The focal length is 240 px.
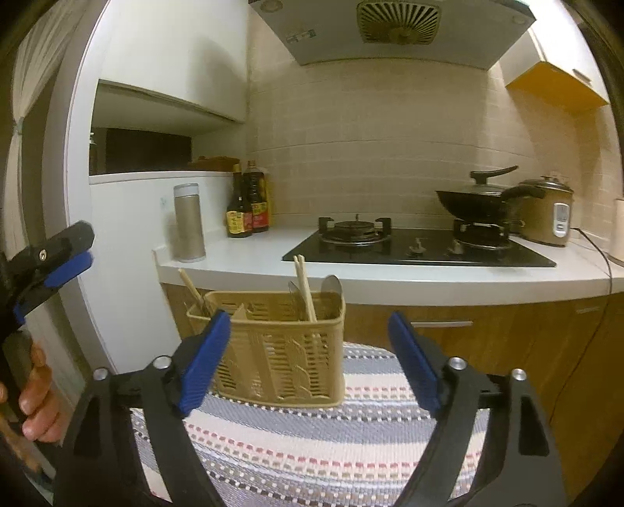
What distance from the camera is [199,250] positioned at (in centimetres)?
57.5

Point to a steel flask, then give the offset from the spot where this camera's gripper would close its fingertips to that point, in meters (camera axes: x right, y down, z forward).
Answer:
(189, 222), offset (-0.309, -0.115, 0.417)

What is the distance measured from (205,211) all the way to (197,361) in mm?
788

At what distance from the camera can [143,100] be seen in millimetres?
475

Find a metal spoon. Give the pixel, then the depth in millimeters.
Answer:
(331, 286), 284 millimeters

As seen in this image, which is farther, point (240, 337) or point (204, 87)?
point (204, 87)

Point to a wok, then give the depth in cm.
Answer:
[475, 203], 53.1 cm

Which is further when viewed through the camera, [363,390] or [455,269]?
[455,269]

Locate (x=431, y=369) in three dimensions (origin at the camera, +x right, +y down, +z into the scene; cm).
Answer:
(4.1, 3.9, 6.8)

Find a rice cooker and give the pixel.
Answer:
(546, 214)

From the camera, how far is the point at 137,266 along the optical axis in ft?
1.609

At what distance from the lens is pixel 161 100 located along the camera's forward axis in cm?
52.1

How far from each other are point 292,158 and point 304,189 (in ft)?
0.491

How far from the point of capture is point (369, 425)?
0.764ft

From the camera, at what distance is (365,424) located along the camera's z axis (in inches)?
9.31

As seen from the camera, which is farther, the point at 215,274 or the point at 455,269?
the point at 215,274

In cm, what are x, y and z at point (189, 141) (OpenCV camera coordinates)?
(-64.5, -59.5, 104.9)

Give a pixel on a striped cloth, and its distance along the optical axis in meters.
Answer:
[331, 436], 0.224 meters

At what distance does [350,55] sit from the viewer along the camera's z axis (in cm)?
76.2

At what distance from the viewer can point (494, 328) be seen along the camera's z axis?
0.389 metres

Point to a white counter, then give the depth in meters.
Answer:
(389, 273), 0.441 meters

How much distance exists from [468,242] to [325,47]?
2.969ft

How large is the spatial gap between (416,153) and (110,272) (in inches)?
42.88
